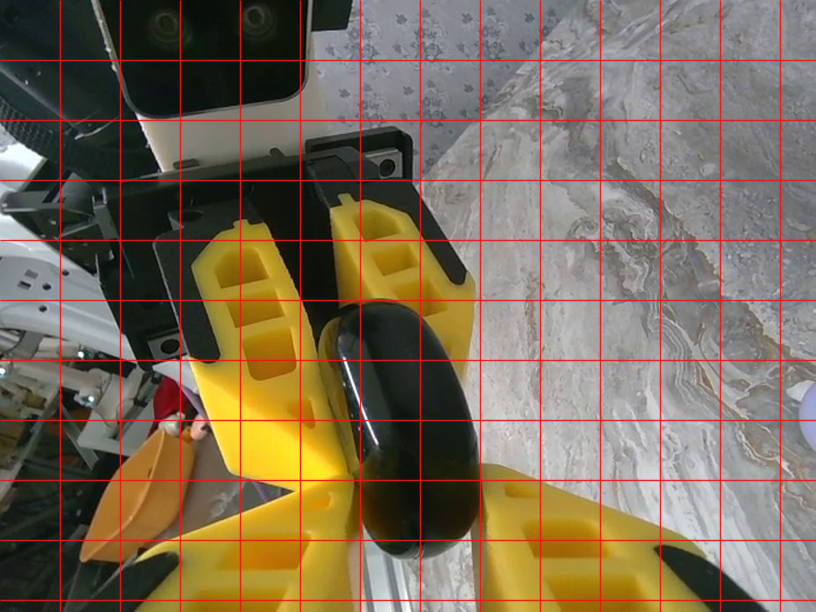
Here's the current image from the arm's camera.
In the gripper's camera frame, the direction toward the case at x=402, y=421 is up.
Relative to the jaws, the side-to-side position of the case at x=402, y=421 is 0.2cm to the left.
